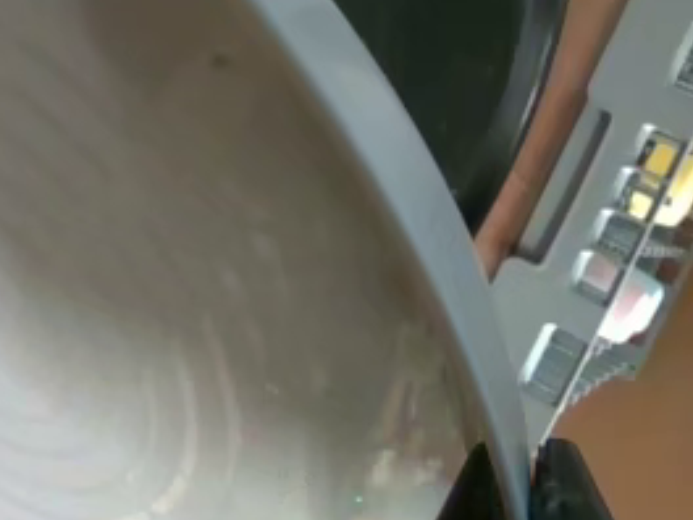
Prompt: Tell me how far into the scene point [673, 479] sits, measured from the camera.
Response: 1.086 meters

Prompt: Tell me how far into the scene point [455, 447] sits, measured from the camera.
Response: 0.109 meters

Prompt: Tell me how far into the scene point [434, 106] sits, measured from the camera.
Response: 0.476 meters

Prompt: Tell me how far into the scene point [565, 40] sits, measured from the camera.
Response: 0.602 meters

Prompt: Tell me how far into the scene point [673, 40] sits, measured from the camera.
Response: 0.662 meters

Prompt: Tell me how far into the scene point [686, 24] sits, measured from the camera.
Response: 0.657 meters

